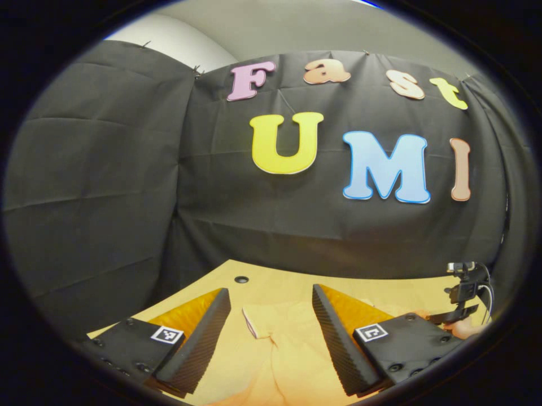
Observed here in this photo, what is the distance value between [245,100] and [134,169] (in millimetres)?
762

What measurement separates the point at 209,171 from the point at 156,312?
813 mm

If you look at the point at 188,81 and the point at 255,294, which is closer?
the point at 255,294

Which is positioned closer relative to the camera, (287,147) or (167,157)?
(287,147)

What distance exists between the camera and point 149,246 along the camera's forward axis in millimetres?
811

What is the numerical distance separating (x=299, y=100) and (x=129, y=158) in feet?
3.130

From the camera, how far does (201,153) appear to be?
38.04 inches

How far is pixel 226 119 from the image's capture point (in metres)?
0.926

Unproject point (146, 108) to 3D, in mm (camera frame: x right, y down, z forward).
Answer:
(-751, -659, 750)

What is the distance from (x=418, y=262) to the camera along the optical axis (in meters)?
0.559

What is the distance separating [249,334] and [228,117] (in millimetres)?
1129

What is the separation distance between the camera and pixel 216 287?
572 millimetres

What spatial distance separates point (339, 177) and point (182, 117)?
44.57 inches

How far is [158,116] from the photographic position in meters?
0.859

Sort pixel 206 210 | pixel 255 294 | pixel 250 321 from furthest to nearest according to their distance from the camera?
pixel 206 210
pixel 255 294
pixel 250 321

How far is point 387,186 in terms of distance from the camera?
632mm

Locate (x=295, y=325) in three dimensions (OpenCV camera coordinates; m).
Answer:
(0.068, 0.381, 0.384)

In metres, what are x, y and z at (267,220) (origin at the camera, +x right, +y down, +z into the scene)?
(-0.014, 0.092, 0.818)

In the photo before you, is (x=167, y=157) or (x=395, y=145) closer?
(x=395, y=145)

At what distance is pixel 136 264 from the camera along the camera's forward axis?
2.299ft

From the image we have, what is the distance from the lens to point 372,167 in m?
0.652

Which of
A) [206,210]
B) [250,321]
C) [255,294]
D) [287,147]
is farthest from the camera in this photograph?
[206,210]

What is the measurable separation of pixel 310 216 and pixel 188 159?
0.809 metres
